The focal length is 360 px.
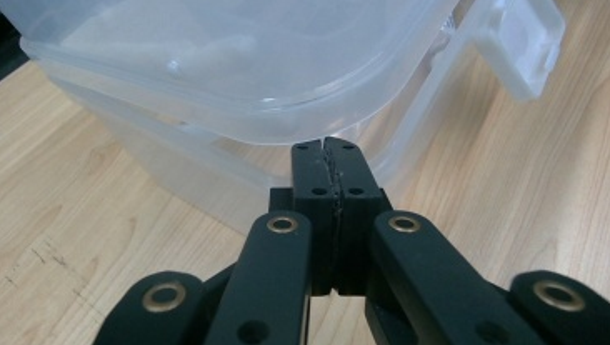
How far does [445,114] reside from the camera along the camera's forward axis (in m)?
0.259

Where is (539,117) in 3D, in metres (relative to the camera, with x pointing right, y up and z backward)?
(0.159, 0.037, -0.248)

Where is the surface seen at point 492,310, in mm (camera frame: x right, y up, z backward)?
(28, -21, -54)

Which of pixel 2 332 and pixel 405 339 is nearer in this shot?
pixel 405 339

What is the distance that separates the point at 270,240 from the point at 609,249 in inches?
8.31

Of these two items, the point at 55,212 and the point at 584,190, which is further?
the point at 55,212

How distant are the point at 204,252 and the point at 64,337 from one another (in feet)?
0.293

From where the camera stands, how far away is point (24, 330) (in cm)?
20.3

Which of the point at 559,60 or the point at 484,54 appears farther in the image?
the point at 559,60

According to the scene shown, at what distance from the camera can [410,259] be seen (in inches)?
2.58

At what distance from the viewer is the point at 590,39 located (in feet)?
0.933

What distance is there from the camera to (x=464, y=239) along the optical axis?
207 millimetres

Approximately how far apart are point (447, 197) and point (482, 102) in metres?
0.086

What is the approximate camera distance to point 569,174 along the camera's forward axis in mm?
222

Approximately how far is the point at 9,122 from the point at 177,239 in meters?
0.216

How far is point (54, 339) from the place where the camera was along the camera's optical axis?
0.199 meters

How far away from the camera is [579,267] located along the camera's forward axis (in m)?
0.192

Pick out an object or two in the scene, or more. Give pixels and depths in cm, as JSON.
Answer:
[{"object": "latch", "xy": [522, 37], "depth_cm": 18.7}]
